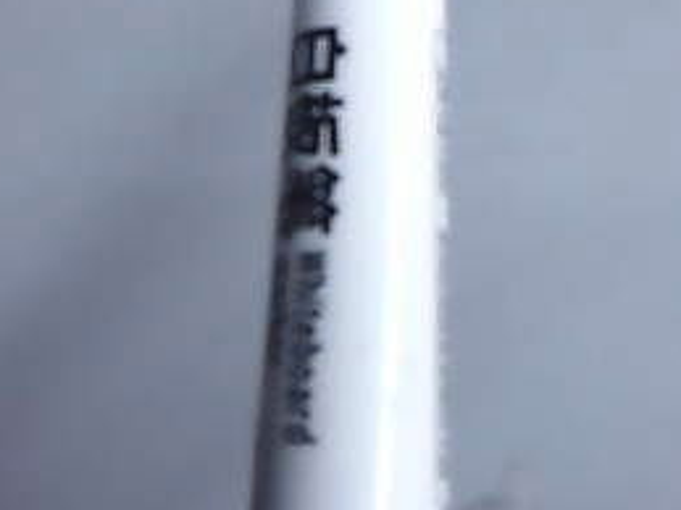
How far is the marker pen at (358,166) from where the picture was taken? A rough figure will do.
0.10 m
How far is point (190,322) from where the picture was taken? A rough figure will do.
0.45 m
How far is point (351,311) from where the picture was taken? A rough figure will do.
0.09 m
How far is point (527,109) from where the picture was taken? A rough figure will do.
0.36 m
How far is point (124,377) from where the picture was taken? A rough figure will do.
0.47 m
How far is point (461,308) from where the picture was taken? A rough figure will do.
0.41 m
